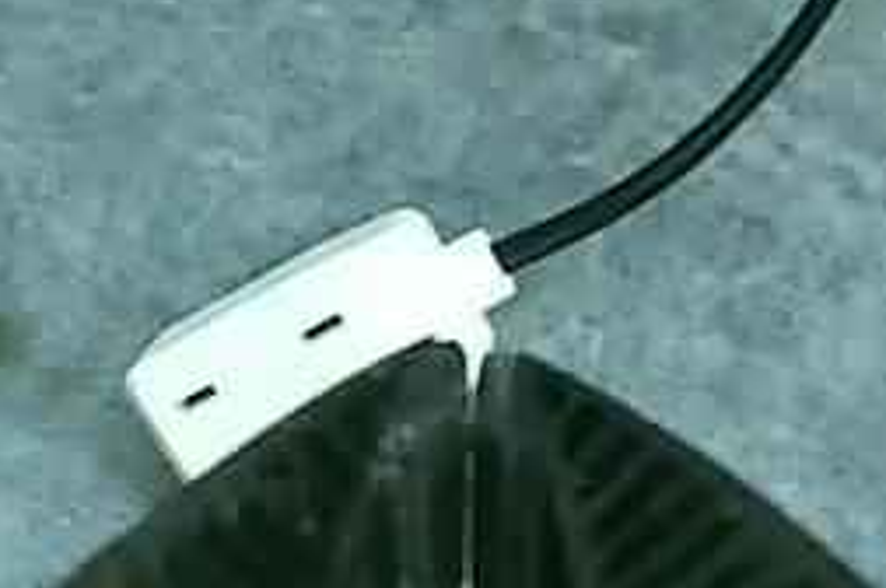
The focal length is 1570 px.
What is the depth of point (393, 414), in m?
0.116
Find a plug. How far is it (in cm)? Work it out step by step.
Pixel: (379, 288)
Opposite edges: (130, 402), (504, 273)
Apparent size = sqrt((504 - 130)**2 + (402 - 273)**2) = 396 px
True size ~ 5.8 cm
Depth = focal length * true size / apparent size = 1570 * 5.8 / 396 = 23.0 cm
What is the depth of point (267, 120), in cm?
25.0
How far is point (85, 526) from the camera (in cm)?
25.3
